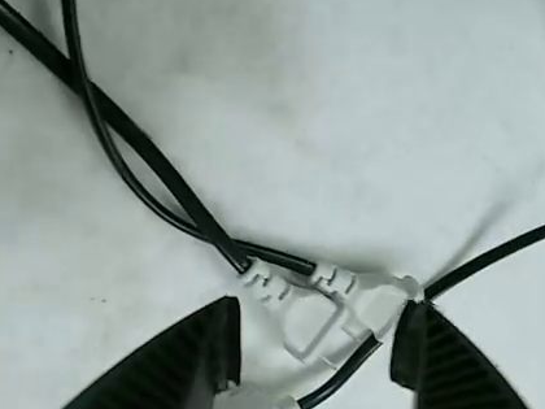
- Range to the tangled loose plugs located at (293, 313)?
(A) 0.19 meters
(B) 0.12 meters
- (A)
- Which is nearest the camera out of the surface at (517, 39) and the surface at (16, 183)?
(A) the surface at (517, 39)
(B) the surface at (16, 183)
- (B)
- How far away does the surface at (443, 37) sit from the point where this was shot?
(A) 0.38 meters
(B) 0.21 meters
(C) 0.69 meters
(D) 0.11 meters
- (B)
- In this photo, does the surface at (526, 227) lie less than 0.2 meters from the point the shot was taken from?
(A) No
(B) Yes
- (A)
- What's nearer the camera in this picture, the surface at (291, 255) or the surface at (62, 255)?
(A) the surface at (62, 255)
(B) the surface at (291, 255)
- (A)
- Tell me the distance from the camera to the surface at (234, 91).
(A) 0.28 meters
(B) 0.18 meters
- (B)
